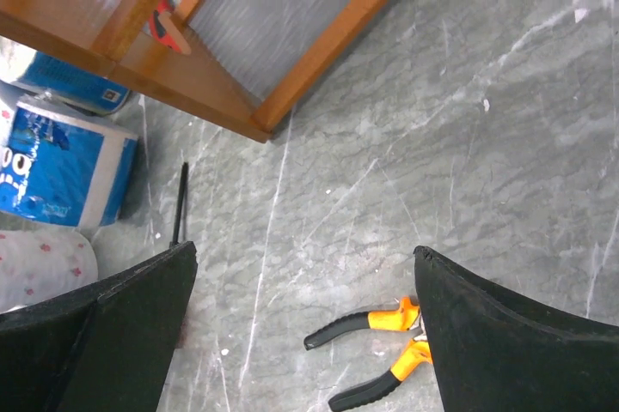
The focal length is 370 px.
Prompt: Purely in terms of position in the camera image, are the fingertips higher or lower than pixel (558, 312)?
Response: The fingertips are higher in the camera image.

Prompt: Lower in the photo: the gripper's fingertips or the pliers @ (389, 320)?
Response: In the photo, the pliers @ (389, 320) appears lower than the gripper's fingertips.

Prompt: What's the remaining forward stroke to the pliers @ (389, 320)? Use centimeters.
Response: I'd say 2.0cm.

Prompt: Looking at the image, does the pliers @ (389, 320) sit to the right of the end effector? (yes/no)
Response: Yes.

